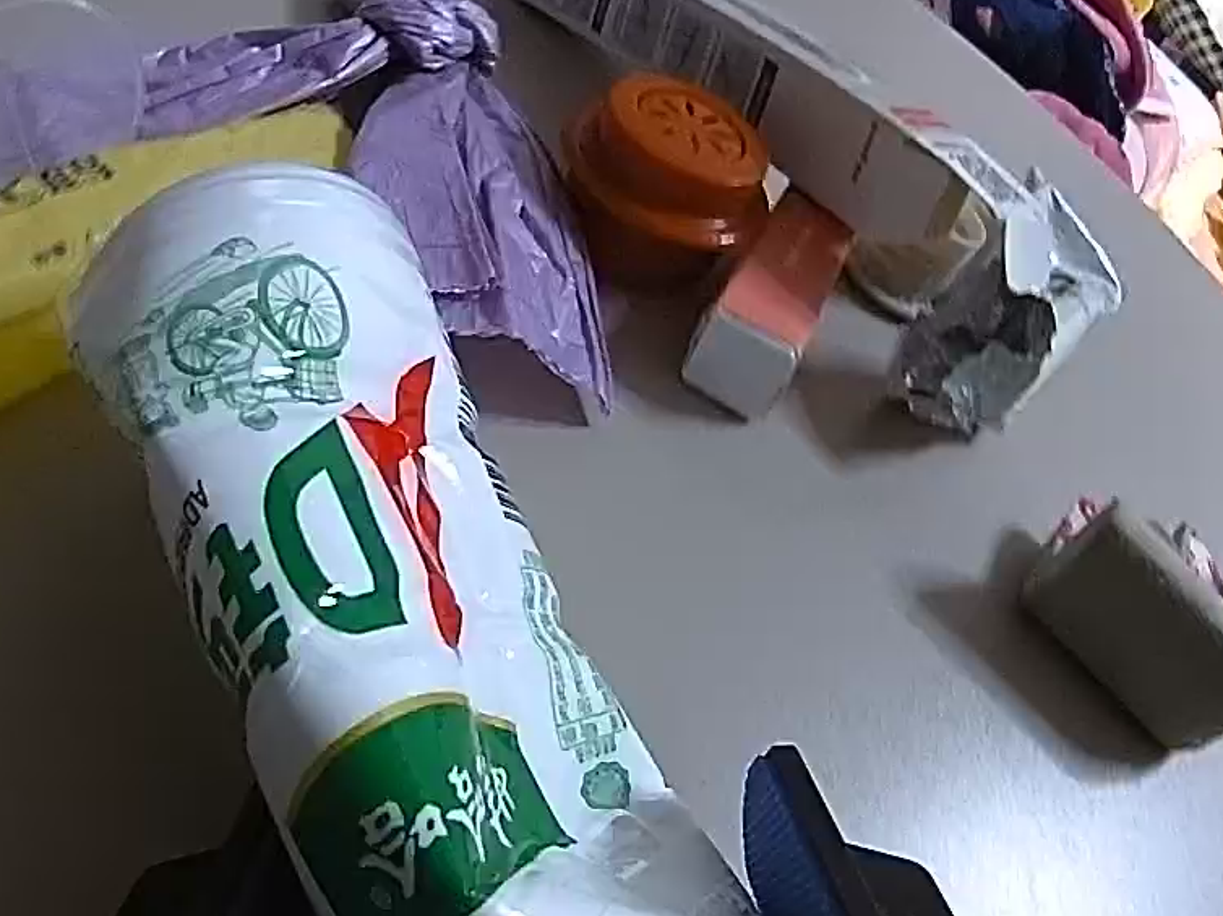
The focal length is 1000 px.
A gripper starting at the camera moves straight at a fixed speed. Which of the white plastic bottle at (x=406, y=621) or the orange lid takes more time to reach?
Answer: The orange lid.
Does dragging the white plastic bottle at (x=406, y=621) rightward take it away from the middle of the image?
Answer: No.
If the gripper always grabs whichever remaining object is closest to the camera, would it grab the white plastic bottle at (x=406, y=621) earlier than the orange lid?
Answer: Yes.
If the image is cropped to the columns between its right edge and the orange lid's center, is the white plastic bottle at (x=406, y=621)'s center inside the crop?
Answer: No.
